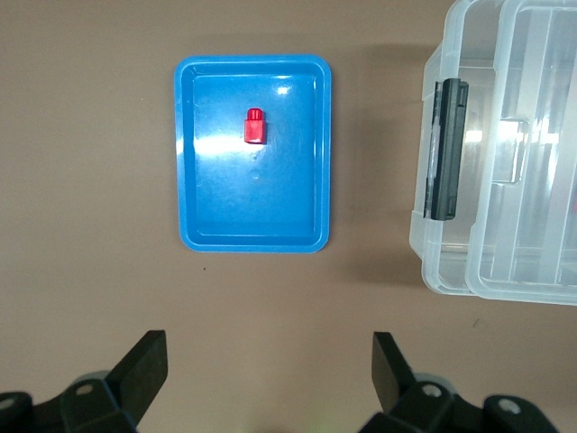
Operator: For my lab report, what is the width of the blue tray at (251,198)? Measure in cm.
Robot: 26.5 centimeters.
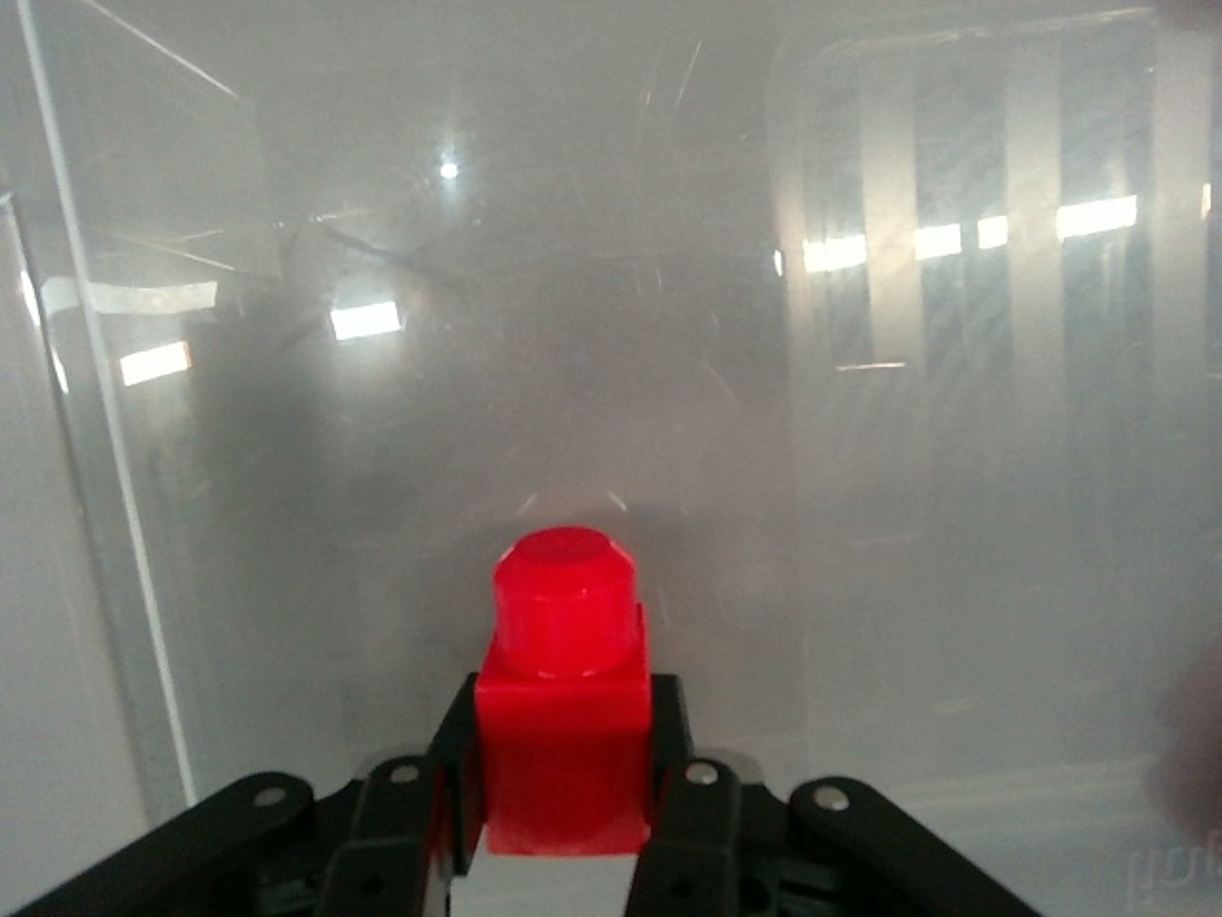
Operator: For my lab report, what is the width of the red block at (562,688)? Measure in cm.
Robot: 3.1 centimeters.
